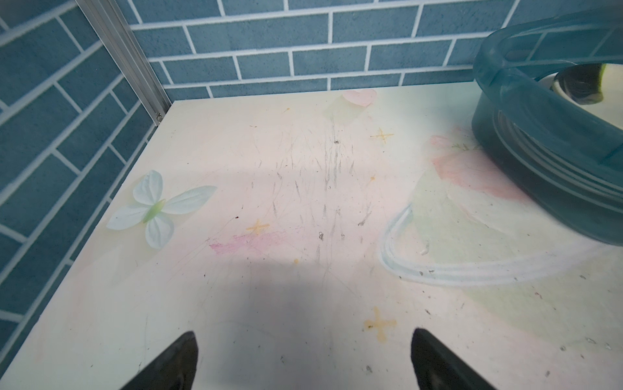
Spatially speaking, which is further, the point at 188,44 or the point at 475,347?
the point at 188,44

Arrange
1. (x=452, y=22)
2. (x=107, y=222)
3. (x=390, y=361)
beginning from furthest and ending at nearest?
1. (x=452, y=22)
2. (x=107, y=222)
3. (x=390, y=361)

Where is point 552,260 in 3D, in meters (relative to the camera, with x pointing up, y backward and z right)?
(-0.040, -0.184, 0.210)

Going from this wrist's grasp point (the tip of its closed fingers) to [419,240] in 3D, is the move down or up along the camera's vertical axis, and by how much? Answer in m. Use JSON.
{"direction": "up", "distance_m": 0.023}

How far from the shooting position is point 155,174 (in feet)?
0.91

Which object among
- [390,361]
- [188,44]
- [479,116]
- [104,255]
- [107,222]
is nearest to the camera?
[390,361]

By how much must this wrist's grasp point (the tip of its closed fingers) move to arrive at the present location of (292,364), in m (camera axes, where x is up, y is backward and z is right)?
(-0.052, -0.059, -0.009)

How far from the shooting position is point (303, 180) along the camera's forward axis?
253mm

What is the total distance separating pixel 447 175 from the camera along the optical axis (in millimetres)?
242

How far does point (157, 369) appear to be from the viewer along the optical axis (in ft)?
0.22

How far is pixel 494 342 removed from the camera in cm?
15.4

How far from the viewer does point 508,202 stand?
0.22 meters

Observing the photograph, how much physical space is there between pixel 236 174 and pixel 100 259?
0.507 feet

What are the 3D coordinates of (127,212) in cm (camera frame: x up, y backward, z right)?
(-0.3, -24.7, -20.1)

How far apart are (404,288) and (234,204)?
183 millimetres

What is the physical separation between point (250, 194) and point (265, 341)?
0.14 meters

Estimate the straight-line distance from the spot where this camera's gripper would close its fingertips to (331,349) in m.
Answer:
0.08

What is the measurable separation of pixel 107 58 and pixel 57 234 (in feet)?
0.80

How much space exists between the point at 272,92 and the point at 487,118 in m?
0.32

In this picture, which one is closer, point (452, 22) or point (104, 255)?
point (104, 255)

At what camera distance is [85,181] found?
0.966ft

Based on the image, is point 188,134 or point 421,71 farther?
point 421,71

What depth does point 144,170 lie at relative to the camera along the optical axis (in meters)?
0.28

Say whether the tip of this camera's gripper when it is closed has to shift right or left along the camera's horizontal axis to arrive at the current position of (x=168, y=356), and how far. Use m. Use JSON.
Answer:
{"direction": "left", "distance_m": 0.046}

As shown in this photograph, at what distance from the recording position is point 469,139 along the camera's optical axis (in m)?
0.27

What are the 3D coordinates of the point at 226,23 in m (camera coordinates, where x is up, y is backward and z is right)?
(0.258, -0.323, -0.115)

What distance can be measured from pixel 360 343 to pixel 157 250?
20.2 centimetres
